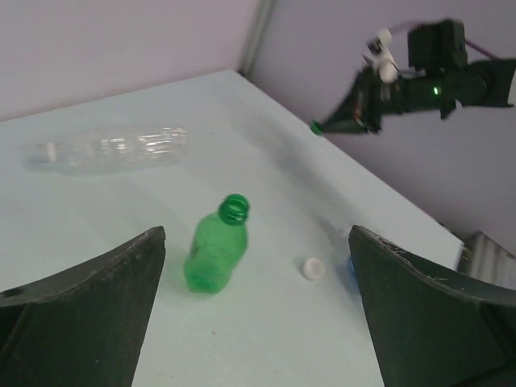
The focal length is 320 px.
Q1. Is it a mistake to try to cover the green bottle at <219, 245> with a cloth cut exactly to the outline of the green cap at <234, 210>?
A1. Yes.

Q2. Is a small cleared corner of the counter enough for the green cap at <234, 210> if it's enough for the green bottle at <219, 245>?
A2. Yes.

